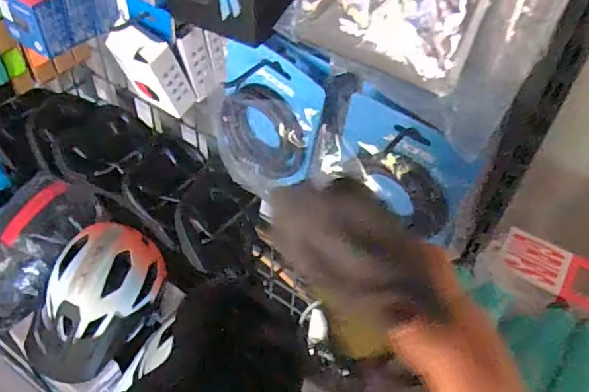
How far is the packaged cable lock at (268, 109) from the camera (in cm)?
58.2
